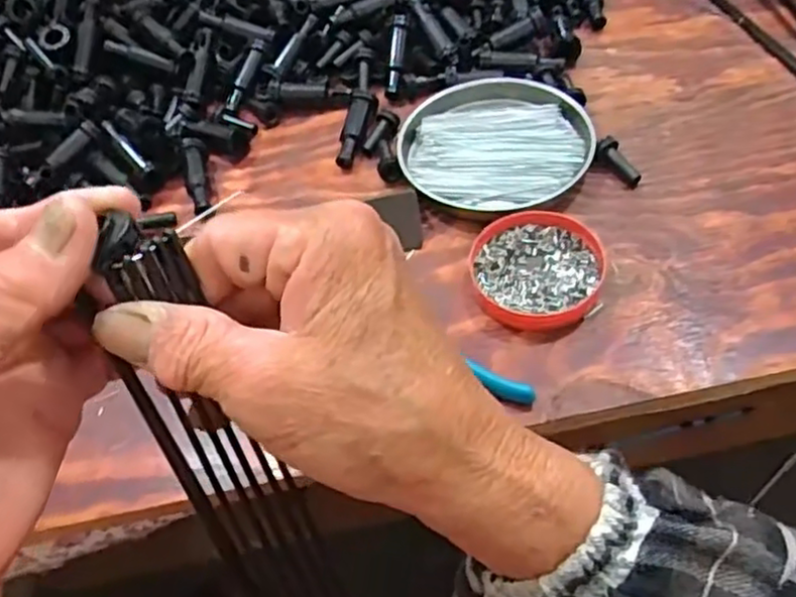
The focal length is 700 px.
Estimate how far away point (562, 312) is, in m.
0.425
